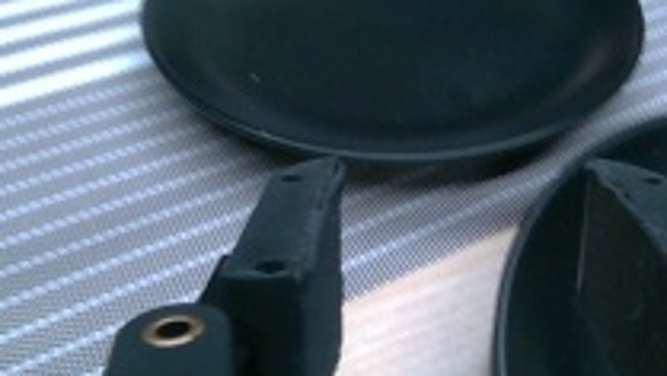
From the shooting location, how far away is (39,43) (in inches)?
12.63

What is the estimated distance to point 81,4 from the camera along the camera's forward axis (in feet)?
1.12

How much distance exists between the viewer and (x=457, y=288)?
22.4 cm

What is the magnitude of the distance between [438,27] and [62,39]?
170mm

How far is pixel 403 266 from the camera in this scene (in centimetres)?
23.1

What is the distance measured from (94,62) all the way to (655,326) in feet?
0.93

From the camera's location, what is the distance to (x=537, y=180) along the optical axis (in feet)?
0.84

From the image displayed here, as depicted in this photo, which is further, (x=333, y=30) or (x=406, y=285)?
(x=333, y=30)

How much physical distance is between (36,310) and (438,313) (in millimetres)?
125

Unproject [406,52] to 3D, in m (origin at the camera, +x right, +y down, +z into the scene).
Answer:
(0.032, -0.059, 0.296)

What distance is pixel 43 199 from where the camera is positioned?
25.5 centimetres

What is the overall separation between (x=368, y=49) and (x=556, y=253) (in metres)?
0.14

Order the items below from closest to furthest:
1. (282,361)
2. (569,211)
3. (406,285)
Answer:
(282,361), (569,211), (406,285)

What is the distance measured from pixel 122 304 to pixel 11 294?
3.6cm

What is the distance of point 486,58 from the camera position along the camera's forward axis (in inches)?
11.52

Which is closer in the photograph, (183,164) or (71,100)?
(183,164)

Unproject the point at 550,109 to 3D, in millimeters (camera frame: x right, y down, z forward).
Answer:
(83, -30, 257)

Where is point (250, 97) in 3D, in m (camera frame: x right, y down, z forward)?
(-0.031, -0.035, 0.272)

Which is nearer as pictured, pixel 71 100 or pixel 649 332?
pixel 649 332

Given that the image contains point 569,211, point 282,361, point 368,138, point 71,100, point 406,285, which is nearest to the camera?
point 282,361

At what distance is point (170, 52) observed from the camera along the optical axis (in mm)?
276

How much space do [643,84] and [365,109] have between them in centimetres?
12.5

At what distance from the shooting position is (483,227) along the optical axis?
0.788 feet
